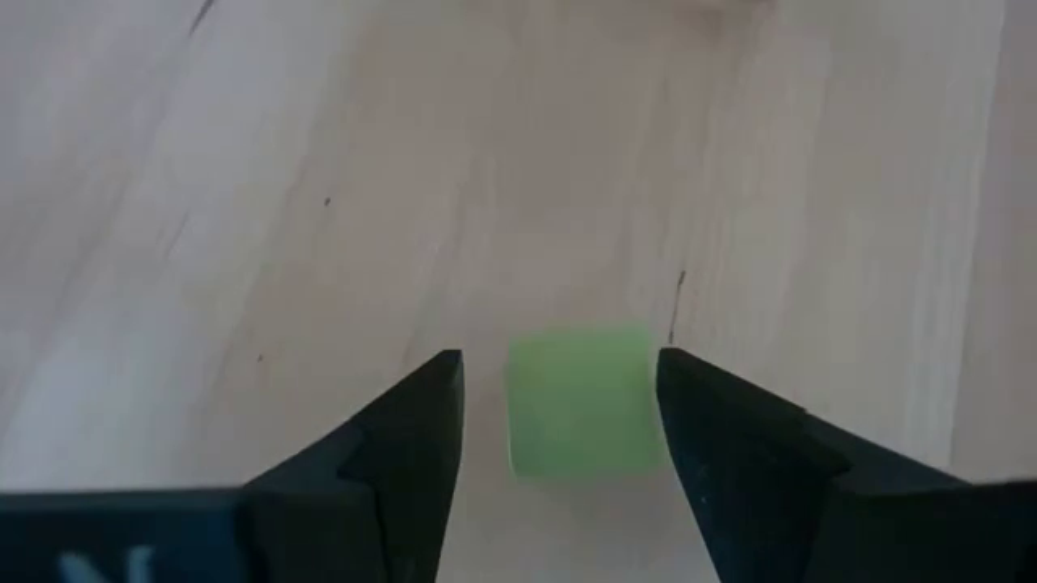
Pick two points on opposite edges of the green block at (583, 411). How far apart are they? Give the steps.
Real span ≈ 3.5 cm
Opposite edges: (578, 329), (587, 474)
Apparent span = √((587 − 578)² + (474 − 329)²) = 145 px
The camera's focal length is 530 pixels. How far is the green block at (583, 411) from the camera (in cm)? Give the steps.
Depth = focal length × real span ÷ apparent span = 530 × 3.5 ÷ 145 = 12.8 cm
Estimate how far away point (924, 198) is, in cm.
14.6
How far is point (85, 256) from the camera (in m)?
0.148
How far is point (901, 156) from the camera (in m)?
0.149
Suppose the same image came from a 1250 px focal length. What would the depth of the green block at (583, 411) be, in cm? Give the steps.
Depth = focal length × real span ÷ apparent span = 1250 × 3.5 ÷ 145 = 30.2 cm
